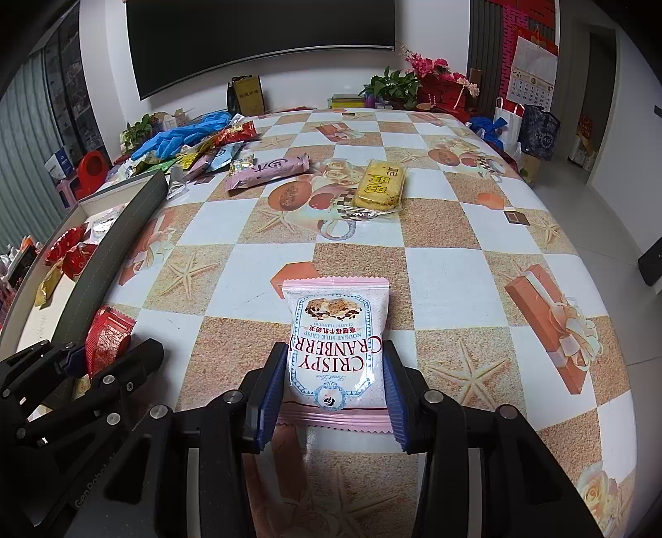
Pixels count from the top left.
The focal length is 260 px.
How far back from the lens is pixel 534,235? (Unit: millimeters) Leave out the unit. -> 175
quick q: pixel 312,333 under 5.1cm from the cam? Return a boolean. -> false
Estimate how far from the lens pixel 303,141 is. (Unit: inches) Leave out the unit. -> 12.6
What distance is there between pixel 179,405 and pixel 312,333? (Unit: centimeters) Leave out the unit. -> 8.6
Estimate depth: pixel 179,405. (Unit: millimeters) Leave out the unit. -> 107
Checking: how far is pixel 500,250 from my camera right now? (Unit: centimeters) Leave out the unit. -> 16.7
